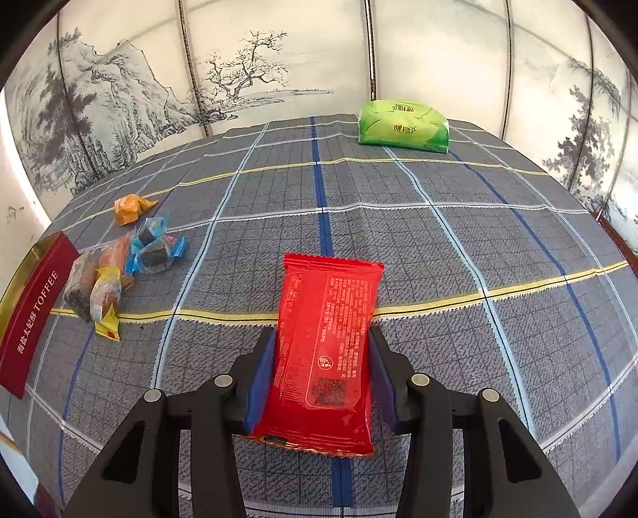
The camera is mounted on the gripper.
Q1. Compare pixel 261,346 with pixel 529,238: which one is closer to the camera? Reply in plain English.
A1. The nearer to the camera, of pixel 261,346 and pixel 529,238, is pixel 261,346.

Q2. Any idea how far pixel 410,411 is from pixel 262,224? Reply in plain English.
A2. The actual distance between pixel 410,411 and pixel 262,224 is close to 0.184 m.

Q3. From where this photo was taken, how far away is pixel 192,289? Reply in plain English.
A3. From the lens, pixel 192,289 is about 0.164 m away.

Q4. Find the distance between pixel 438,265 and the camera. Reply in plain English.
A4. Pixel 438,265 is at a depth of 0.159 m.

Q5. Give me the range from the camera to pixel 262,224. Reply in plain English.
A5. Measured from the camera, pixel 262,224 is 0.208 m away.

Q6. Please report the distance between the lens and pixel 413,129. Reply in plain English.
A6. The scene depth at pixel 413,129 is 0.285 m.

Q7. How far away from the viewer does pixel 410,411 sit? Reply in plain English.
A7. The picture puts pixel 410,411 at a depth of 0.065 m.

